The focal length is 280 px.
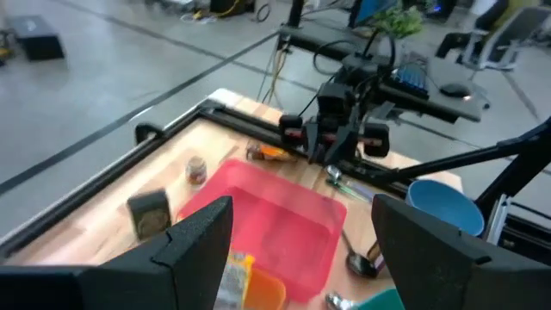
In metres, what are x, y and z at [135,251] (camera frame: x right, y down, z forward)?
(-0.033, 0.022, 0.064)

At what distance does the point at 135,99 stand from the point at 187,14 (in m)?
2.57

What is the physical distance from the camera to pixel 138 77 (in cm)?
266.8

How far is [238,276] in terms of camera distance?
1.220 feet

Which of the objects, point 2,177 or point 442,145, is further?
point 442,145

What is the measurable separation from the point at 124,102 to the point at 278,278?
2385 mm

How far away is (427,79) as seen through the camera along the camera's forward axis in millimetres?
1078

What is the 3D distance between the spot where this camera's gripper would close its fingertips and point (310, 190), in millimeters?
434

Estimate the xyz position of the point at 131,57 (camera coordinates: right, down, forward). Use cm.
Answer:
(-156.1, -106.9, 294.5)

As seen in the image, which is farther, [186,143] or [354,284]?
[186,143]

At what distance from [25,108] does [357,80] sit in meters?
2.58

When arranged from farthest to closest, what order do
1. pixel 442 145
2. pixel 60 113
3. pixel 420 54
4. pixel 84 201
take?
pixel 442 145
pixel 60 113
pixel 420 54
pixel 84 201

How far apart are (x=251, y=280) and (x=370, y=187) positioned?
394 millimetres

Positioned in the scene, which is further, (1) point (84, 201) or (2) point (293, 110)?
(2) point (293, 110)

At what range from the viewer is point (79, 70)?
257.7cm

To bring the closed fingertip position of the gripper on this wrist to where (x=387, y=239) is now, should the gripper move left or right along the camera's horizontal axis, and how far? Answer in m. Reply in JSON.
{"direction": "right", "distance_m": 0.027}

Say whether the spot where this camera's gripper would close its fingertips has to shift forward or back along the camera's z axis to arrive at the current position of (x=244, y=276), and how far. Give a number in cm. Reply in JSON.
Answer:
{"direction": "forward", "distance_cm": 26.3}

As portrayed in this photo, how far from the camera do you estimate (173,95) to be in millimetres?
2525

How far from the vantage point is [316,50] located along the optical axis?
1063 mm

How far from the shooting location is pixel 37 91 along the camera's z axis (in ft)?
7.30

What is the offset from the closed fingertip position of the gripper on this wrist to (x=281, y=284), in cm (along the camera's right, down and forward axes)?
(-0.4, 15.7, 27.6)

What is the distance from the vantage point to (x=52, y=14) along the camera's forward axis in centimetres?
340.5

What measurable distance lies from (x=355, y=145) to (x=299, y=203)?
6.85 inches

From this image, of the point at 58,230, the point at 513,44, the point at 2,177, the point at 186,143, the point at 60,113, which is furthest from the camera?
the point at 513,44

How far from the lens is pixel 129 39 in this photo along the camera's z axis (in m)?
3.27

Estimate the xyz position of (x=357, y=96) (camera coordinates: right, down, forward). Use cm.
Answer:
(14.2, -10.8, 49.5)

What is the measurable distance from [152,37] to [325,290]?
3.79 meters
